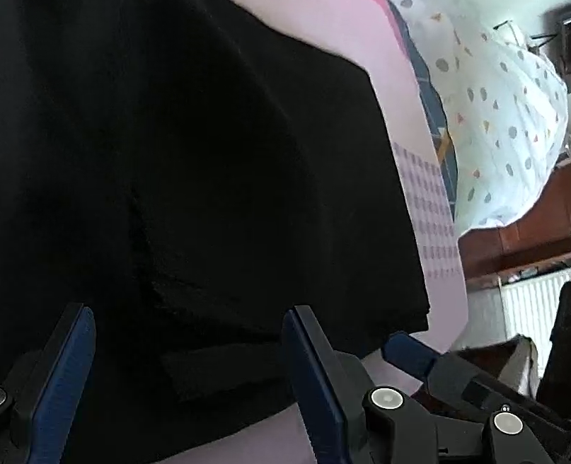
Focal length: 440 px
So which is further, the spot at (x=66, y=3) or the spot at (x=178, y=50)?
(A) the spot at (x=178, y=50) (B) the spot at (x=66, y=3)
A
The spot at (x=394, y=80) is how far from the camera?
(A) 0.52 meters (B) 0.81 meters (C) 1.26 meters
A
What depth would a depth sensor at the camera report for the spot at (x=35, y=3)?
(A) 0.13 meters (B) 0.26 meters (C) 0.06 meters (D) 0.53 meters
A
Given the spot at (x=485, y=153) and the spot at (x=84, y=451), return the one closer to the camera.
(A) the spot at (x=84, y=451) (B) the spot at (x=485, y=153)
A
